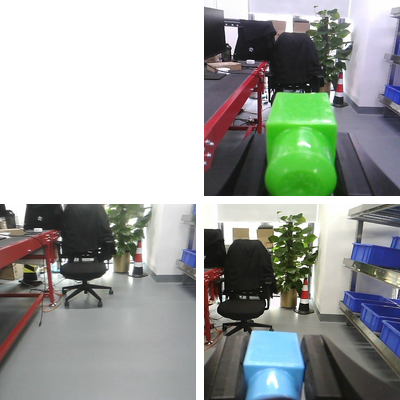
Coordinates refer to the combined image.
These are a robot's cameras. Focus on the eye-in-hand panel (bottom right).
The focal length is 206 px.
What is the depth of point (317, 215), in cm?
323.1
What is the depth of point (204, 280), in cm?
200.4
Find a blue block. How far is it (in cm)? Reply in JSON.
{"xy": [273, 359], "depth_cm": 8.8}
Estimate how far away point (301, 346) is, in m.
0.10
